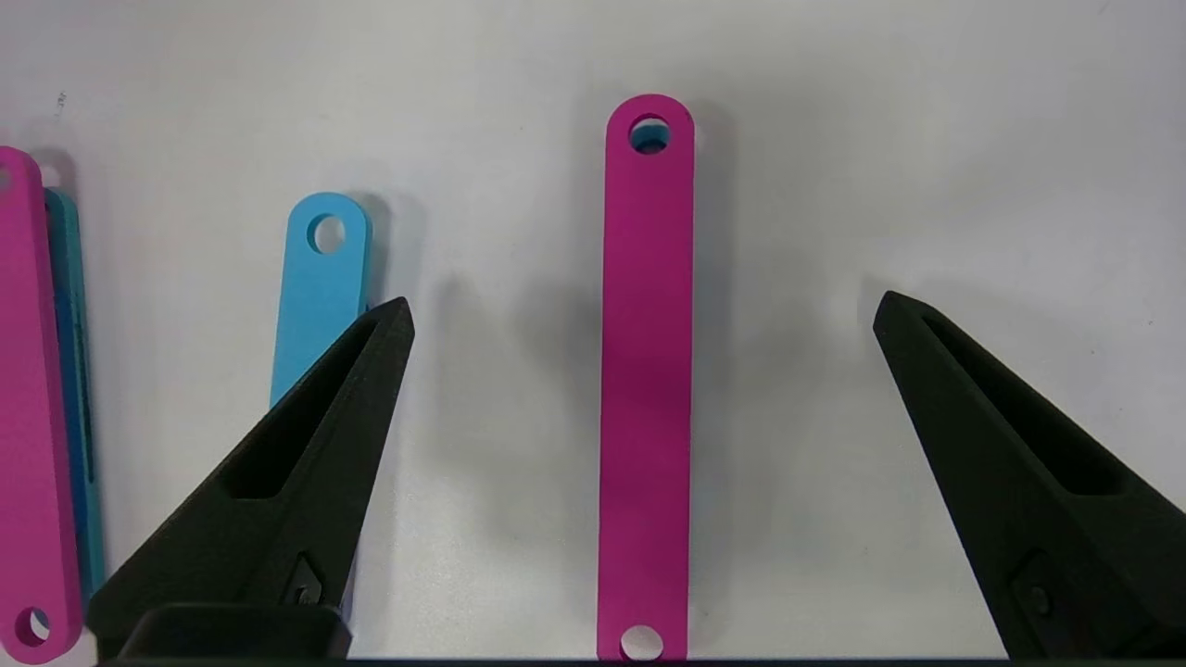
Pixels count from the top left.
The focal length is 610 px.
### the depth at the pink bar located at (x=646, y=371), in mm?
About 132 mm

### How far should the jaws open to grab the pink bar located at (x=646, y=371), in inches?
About 0.8 in

